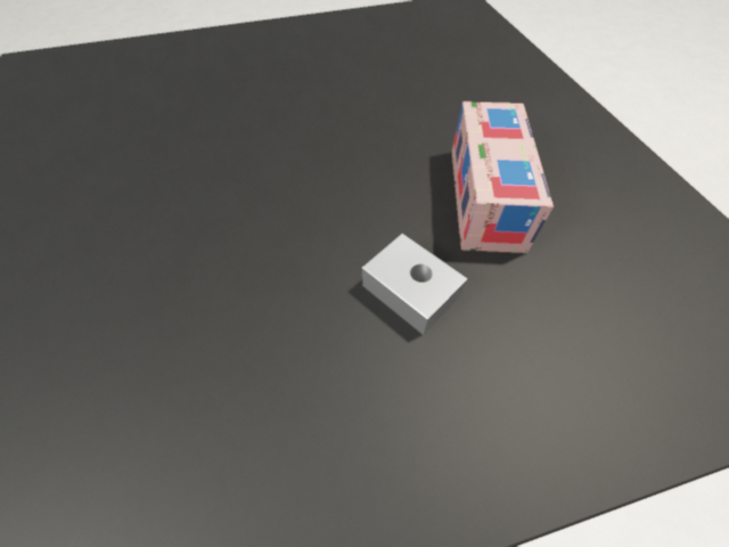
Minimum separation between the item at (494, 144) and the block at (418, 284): 4.1 centimetres
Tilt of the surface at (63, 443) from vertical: 90 deg
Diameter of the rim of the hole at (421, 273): 1.8 centimetres
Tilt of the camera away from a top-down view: 34 deg
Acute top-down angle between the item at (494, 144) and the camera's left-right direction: 86 deg
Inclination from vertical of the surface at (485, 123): 90 deg
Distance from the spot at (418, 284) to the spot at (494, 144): 15.0 centimetres
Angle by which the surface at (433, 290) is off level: 0 deg
